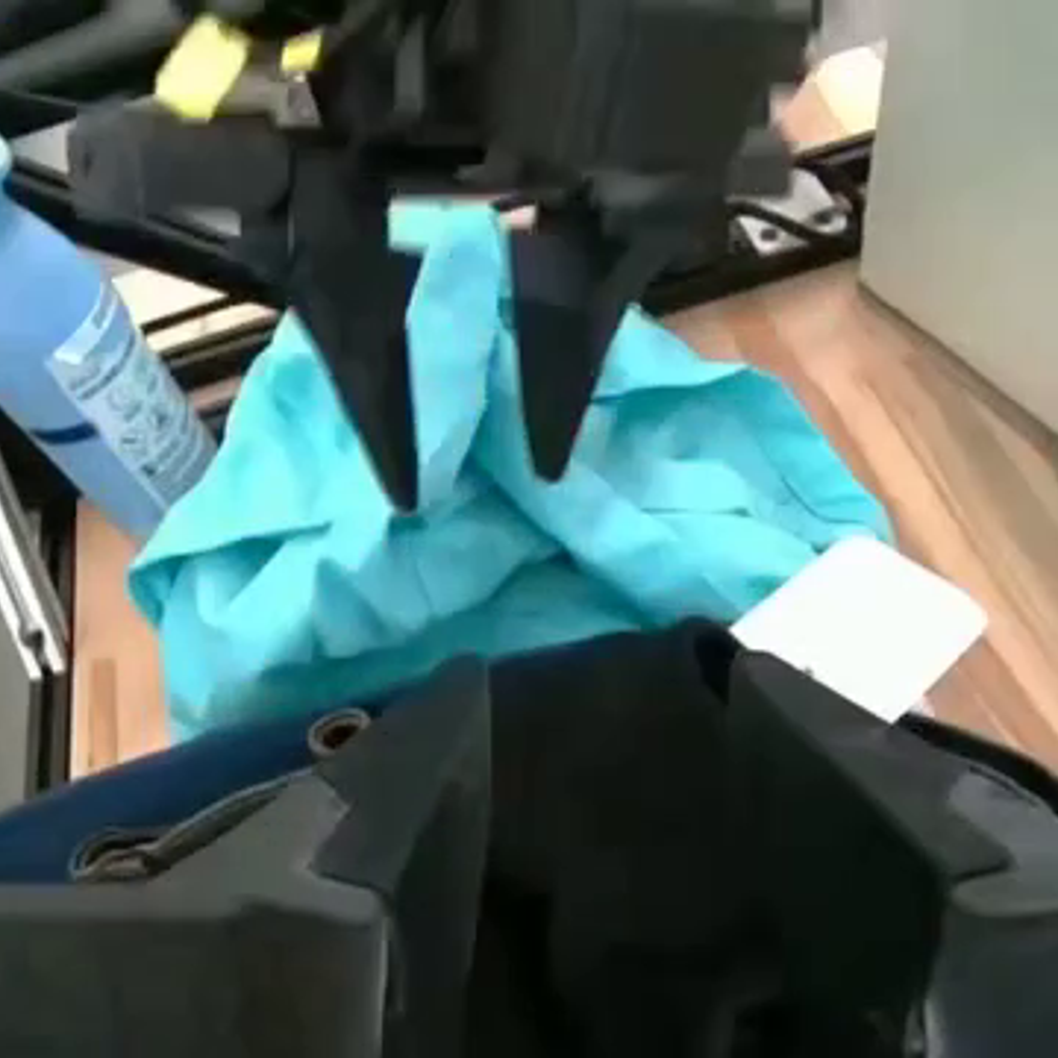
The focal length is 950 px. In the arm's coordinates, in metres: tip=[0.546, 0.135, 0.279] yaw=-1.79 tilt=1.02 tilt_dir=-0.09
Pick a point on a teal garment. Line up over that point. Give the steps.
Teal garment: pixel (312, 592)
Where the gripper would land: (703, 1055)
Offset right in the picture ≈ -0.105 m
Offset up in the picture ≈ 0.121 m
Picture right, in the arm's axes = (cos(yaw), sin(yaw)) = (cos(-1.79), sin(-1.79)) = (-0.217, -0.976)
Picture up, in the arm's axes = (-sin(yaw), cos(yaw)) = (0.976, -0.217)
Move = offset right × picture right + offset up × picture up = -0.105 × (-0.217, -0.976) + 0.121 × (0.976, -0.217) = (0.141, 0.076) m
Target = tip + move = (0.546, 0.135) + (0.141, 0.076) = (0.687, 0.211) m
Length of the move = √(0.141² + 0.076²) = 0.160 m
Already lined up (within 0.02 m)? 0.160 ≥ 0.02, so no
